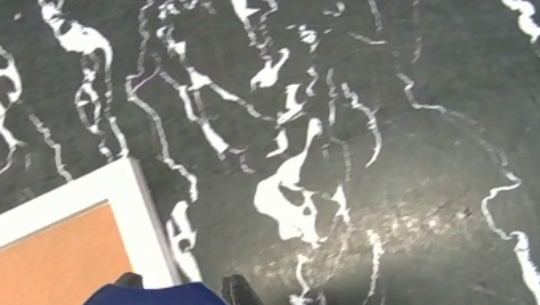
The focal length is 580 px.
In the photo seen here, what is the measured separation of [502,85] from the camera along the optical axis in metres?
0.263

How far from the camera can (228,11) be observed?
0.292m

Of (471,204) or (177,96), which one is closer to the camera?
(471,204)

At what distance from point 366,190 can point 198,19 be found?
11.9cm

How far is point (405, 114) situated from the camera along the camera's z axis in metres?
0.267

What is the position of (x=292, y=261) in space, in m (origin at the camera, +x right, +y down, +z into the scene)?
(0.010, 0.050, 0.262)

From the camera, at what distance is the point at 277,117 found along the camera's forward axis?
0.277 metres

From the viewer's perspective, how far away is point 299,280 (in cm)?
25.9

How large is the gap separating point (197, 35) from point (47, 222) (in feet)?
0.391

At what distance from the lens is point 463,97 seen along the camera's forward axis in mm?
264

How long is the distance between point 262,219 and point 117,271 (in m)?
0.074

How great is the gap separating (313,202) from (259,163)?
1.24 inches

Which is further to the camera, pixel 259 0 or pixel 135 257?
pixel 259 0

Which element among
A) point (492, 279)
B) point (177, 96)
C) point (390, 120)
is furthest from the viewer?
point (177, 96)

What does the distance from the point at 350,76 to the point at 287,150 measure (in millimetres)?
44

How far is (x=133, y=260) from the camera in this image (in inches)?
10.36

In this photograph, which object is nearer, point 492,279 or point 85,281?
point 492,279

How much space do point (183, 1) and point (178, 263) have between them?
131 millimetres

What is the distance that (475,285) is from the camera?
0.811ft

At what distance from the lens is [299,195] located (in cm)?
26.7

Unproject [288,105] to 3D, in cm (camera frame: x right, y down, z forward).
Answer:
(0.8, -2.1, 27.7)

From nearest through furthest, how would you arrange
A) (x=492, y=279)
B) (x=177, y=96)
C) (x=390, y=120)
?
1. (x=492, y=279)
2. (x=390, y=120)
3. (x=177, y=96)

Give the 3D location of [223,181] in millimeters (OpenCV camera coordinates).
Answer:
(-23, 14, 275)
